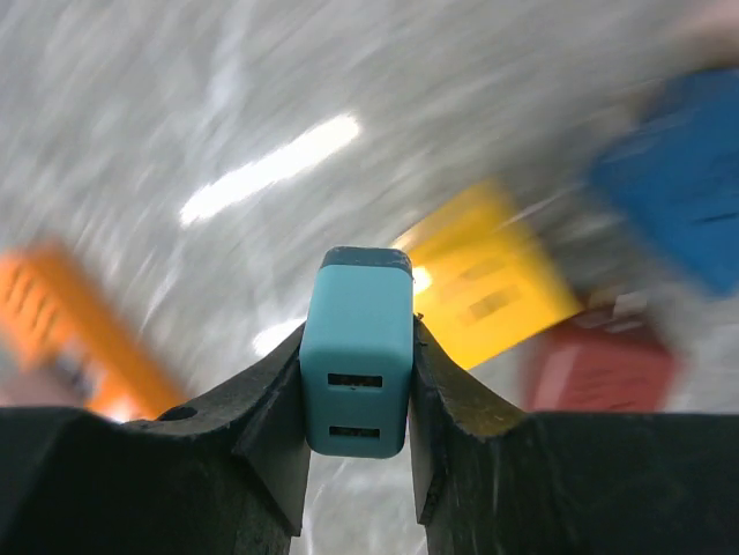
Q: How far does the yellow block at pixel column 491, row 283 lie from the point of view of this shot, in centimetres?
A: Around 18.0 centimetres.
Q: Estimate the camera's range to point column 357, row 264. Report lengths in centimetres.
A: Around 12.3 centimetres.
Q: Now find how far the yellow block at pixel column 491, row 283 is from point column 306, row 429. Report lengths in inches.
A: Around 5.1 inches.
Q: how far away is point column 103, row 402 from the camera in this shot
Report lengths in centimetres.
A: Around 29.2 centimetres.
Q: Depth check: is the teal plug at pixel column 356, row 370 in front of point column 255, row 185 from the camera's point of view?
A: Yes.
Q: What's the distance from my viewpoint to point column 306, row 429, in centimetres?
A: Around 6.4 centimetres.
